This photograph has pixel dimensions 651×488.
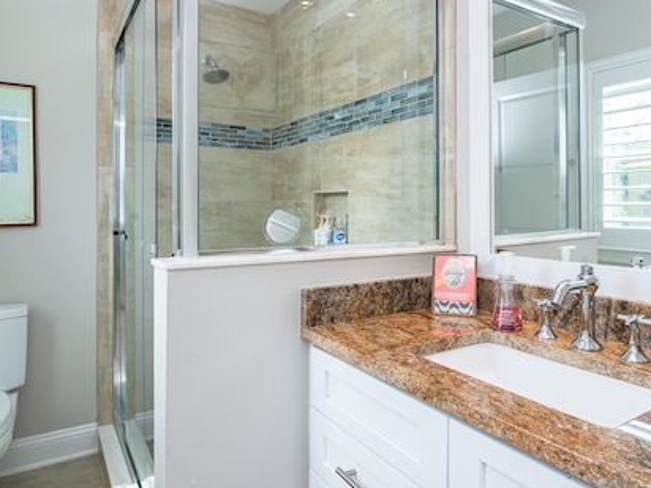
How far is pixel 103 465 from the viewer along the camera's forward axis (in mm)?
2181

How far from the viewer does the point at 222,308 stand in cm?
115

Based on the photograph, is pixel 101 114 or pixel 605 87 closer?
pixel 605 87

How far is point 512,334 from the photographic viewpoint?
1148mm

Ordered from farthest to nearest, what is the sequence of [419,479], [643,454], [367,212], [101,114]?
[101,114], [367,212], [419,479], [643,454]

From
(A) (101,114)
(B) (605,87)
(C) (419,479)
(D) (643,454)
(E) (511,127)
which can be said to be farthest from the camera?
(A) (101,114)

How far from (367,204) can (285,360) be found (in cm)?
74

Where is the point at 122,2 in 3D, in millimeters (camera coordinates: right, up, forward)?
(-1001, 1201, 2256)

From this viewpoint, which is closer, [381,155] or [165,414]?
[165,414]

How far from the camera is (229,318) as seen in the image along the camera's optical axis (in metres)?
1.16

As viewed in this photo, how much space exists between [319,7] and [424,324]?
1473 mm

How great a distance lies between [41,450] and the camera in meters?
2.28

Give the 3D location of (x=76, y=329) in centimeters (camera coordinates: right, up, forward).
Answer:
(-118, -40, 232)

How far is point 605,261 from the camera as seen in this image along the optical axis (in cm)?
112

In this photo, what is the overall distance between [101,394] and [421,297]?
1.78 m

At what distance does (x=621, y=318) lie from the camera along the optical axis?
0.97 meters

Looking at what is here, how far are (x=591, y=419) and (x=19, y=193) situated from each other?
7.69 ft

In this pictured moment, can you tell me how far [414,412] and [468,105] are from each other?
38.2 inches

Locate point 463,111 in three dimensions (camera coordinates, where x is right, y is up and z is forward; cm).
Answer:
(45, 43, 144)

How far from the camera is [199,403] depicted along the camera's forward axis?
1.15 m

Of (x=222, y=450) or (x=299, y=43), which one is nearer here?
(x=222, y=450)

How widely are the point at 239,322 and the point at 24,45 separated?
6.07 feet

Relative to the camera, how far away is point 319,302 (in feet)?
4.06
